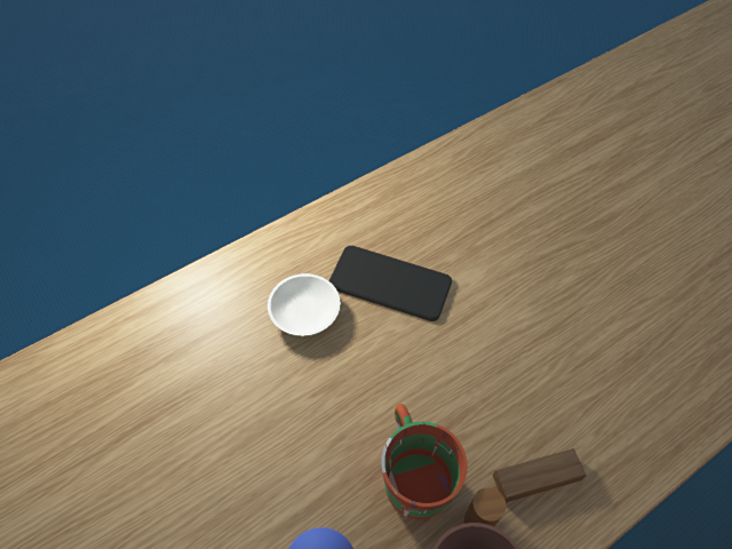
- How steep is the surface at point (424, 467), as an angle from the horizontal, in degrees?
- 0 degrees
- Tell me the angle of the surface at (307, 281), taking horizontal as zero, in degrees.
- 55 degrees
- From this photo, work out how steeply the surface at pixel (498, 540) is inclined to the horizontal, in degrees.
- 80 degrees
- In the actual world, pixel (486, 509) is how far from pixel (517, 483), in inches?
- 2.7 inches
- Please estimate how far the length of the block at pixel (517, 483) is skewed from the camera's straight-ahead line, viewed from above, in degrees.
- 73 degrees
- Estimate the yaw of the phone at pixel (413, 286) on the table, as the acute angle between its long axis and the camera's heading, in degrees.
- 71 degrees
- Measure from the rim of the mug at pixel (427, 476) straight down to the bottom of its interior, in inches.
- 2.7 inches
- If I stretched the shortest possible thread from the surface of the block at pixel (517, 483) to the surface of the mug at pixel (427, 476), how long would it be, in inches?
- 1.6 inches
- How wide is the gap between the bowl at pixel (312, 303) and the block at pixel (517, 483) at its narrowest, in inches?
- 9.3 inches
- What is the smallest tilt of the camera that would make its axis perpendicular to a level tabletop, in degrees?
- 34 degrees
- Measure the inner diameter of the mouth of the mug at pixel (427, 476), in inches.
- 2.9 inches
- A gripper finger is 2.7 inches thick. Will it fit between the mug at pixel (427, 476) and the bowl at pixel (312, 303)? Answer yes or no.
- Yes
